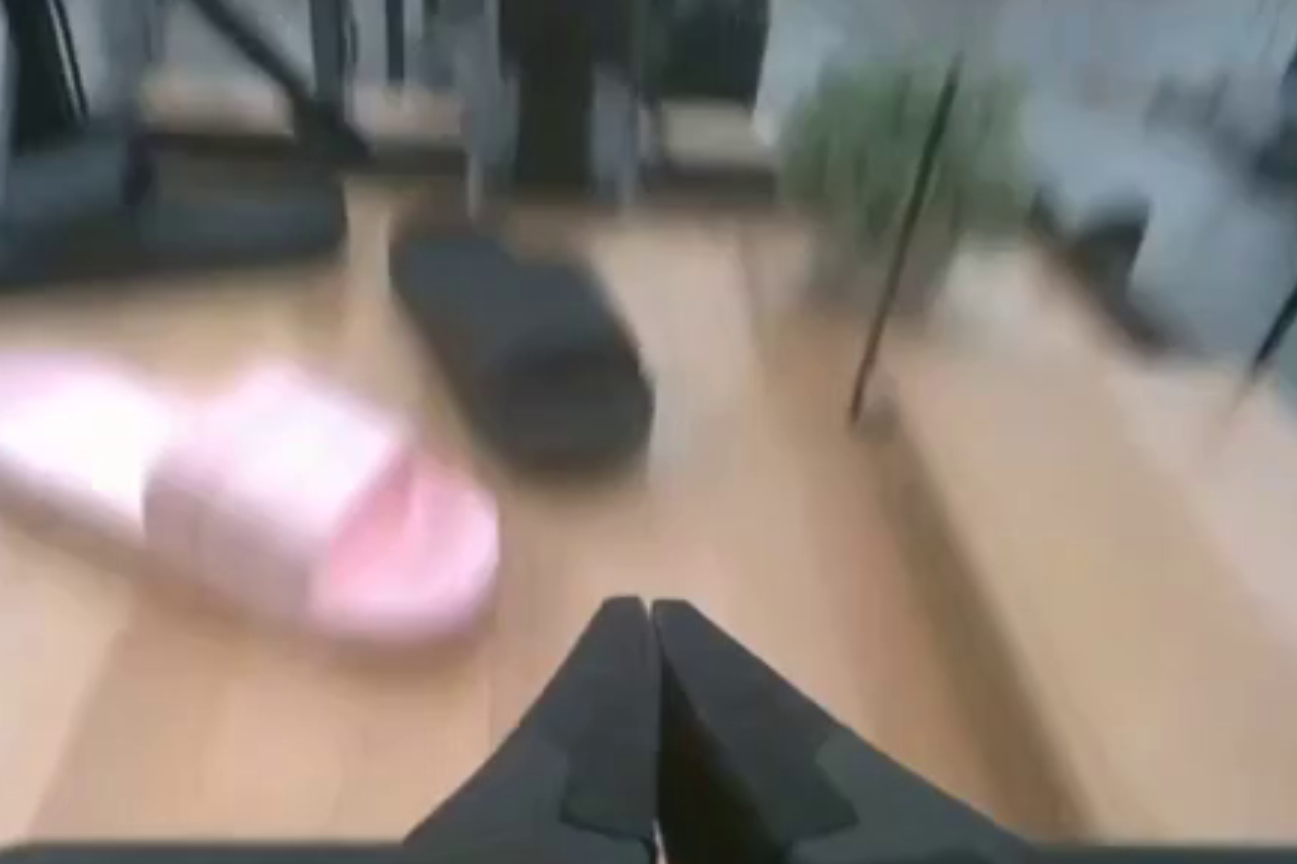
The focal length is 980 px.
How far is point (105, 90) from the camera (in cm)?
68.7
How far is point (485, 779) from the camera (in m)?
0.07
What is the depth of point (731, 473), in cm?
46.5
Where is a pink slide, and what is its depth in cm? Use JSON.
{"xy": [274, 488], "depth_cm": 35.0}
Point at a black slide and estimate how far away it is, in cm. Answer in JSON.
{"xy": [517, 322], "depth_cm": 45.4}
